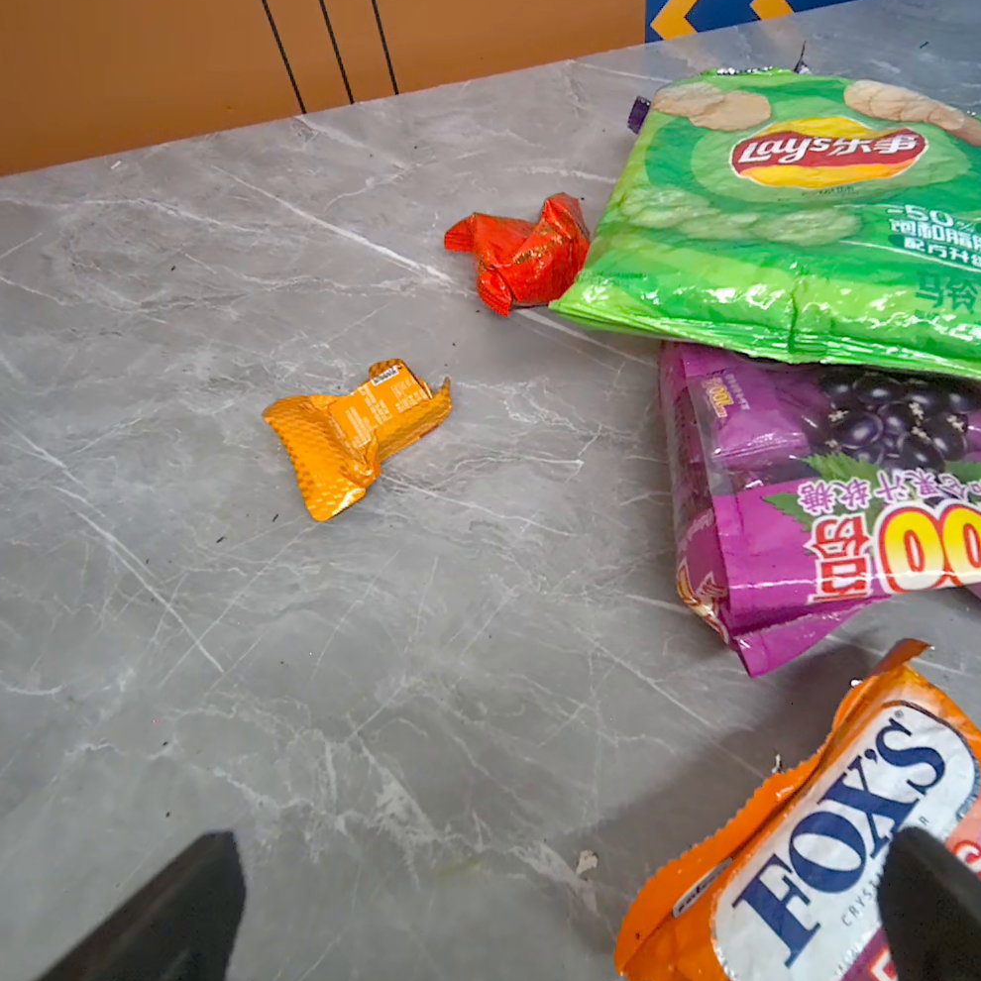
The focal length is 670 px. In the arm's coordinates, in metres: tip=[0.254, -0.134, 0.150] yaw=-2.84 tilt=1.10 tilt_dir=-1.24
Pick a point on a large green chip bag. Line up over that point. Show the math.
Large green chip bag: pixel (820, 221)
Where the gripper would land: (582, 949)
Gap right in the image ≈ 0.092 m
Gap up in the image ≈ 0.194 m
Image right, in the arm's axes = (cos(yaw), sin(yaw)) = (cos(-2.84), sin(-2.84)) = (-0.955, -0.297)
Image up, in the arm's axes = (-sin(yaw), cos(yaw)) = (0.297, -0.955)
Move = gap right × image right + gap up × image up = 0.092 × (-0.955, -0.297) + 0.194 × (0.297, -0.955) = (-0.030, -0.213) m
Goal = tip + move = (0.254, -0.134) + (-0.030, -0.213) = (0.224, -0.347) m
Distance to move = √((-0.030)² + (-0.213)²) = 0.215 m
Lined up before moving (within 0.02 m)? 0.215 ≥ 0.02, so no
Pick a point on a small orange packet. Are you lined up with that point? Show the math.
Small orange packet: pixel (339, 436)
Where the gripper would land: (582, 949)
Gap right in the image ≈ -0.107 m
Gap up in the image ≈ 0.188 m
Image right, in the arm's axes = (cos(yaw), sin(yaw)) = (cos(-2.84), sin(-2.84)) = (-0.955, -0.297)
Image up, in the arm's axes = (-sin(yaw), cos(yaw)) = (0.297, -0.955)
Move = gap right × image right + gap up × image up = -0.107 × (-0.955, -0.297) + 0.188 × (0.297, -0.955) = (0.158, -0.148) m
Goal = tip + move = (0.254, -0.134) + (0.158, -0.148) = (0.412, -0.282) m
Distance to move = √(0.158² + (-0.148)²) = 0.216 m
Lined up (within 0.02 m)? 0.216 ≥ 0.02, so no
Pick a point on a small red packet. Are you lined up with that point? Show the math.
Small red packet: pixel (530, 259)
Where the gripper would land: (582, 949)
Gap right in the image ≈ -0.018 m
Gap up in the image ≈ 0.275 m
Image right, in the arm's axes = (cos(yaw), sin(yaw)) = (cos(-2.84), sin(-2.84)) = (-0.955, -0.297)
Image up, in the arm's axes = (-sin(yaw), cos(yaw)) = (0.297, -0.955)
Move = gap right × image right + gap up × image up = -0.018 × (-0.955, -0.297) + 0.275 × (0.297, -0.955) = (0.099, -0.257) m
Goal = tip + move = (0.254, -0.134) + (0.099, -0.257) = (0.353, -0.391) m
Distance to move = √(0.099² + (-0.257)²) = 0.275 m
Lined up (within 0.02 m)? 0.275 ≥ 0.02, so no
